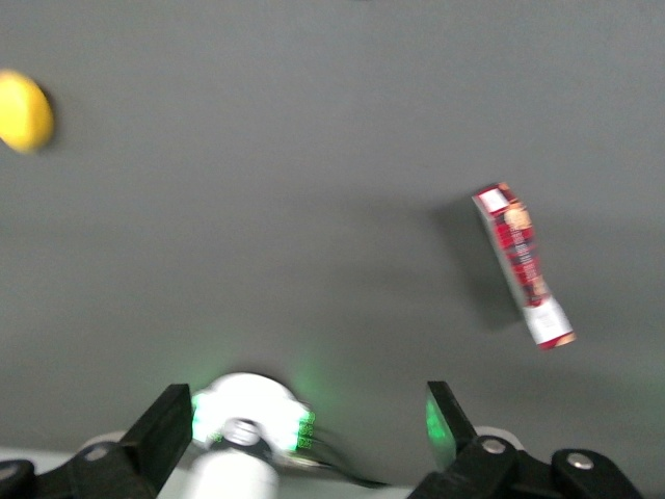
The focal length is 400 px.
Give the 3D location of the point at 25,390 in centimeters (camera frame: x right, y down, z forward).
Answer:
(-52.9, 23.1, 68.4)

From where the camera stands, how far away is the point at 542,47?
17.57 inches

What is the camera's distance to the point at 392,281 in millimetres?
572

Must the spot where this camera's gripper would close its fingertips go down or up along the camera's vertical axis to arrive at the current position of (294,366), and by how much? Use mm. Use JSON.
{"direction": "down", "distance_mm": 125}

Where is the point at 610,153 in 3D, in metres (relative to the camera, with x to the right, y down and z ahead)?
(0.338, -0.125, 0.493)

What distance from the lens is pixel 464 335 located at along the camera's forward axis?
1.987 feet

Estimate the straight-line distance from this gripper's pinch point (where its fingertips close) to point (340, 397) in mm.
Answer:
532

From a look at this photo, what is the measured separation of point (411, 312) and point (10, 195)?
0.58 m

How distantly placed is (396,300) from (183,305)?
0.32 meters

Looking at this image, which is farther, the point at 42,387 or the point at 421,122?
the point at 42,387

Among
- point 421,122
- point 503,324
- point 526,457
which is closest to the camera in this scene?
point 526,457

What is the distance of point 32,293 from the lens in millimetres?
606

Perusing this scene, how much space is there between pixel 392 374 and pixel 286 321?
0.626 ft

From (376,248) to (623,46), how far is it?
1.181 ft

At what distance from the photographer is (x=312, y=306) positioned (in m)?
0.59

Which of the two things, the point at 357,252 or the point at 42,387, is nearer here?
the point at 357,252

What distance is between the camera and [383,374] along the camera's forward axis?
643mm

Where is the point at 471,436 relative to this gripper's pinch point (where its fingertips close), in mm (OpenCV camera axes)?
(50, -2, -52)

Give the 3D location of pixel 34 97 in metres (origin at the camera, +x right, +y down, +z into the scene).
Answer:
(-0.368, -0.193, 0.491)

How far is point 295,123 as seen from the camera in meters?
0.49

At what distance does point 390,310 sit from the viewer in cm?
59.3

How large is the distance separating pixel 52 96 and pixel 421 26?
446 millimetres

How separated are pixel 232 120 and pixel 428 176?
10.01 inches

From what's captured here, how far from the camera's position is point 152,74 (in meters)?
0.47

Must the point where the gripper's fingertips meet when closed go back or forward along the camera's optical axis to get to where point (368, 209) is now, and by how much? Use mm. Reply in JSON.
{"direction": "forward", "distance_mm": 369}

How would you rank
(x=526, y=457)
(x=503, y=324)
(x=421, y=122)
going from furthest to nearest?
(x=503, y=324) > (x=421, y=122) > (x=526, y=457)
